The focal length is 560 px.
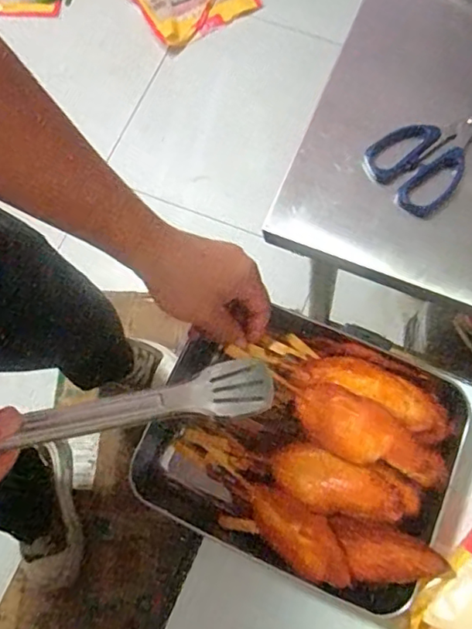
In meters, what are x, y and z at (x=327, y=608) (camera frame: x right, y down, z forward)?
(0.083, 0.247, 0.507)

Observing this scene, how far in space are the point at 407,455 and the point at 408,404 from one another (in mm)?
39

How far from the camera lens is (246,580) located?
1.727 ft

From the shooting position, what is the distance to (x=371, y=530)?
1.483 ft

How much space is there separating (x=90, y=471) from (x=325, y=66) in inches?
45.24

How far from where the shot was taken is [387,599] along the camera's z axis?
1.493 feet

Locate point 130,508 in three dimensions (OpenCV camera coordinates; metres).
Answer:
(-0.202, 0.377, 1.210)

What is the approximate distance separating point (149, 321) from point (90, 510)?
392 mm

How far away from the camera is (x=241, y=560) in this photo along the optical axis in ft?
1.730

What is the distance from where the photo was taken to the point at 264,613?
0.523m

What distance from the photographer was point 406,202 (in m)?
0.484

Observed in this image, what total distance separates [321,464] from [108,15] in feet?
4.966

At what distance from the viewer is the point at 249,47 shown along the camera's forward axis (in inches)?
57.21

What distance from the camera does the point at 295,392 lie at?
0.463 meters

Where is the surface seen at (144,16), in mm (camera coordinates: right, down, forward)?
(-248, -833, 1479)

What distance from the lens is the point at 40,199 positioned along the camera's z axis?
40.3 cm

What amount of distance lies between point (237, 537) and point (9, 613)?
0.904 m
